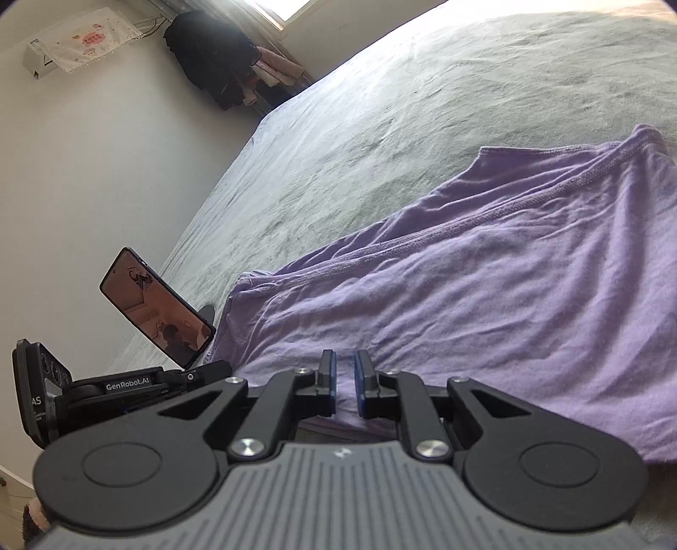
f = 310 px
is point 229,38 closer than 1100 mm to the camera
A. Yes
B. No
B

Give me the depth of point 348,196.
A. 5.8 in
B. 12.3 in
B

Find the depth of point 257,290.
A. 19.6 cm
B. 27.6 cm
B

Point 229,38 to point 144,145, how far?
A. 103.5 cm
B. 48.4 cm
A

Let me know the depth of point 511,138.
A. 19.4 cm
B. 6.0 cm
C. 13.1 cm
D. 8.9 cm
A

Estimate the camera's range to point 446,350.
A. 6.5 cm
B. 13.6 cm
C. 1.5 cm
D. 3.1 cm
B

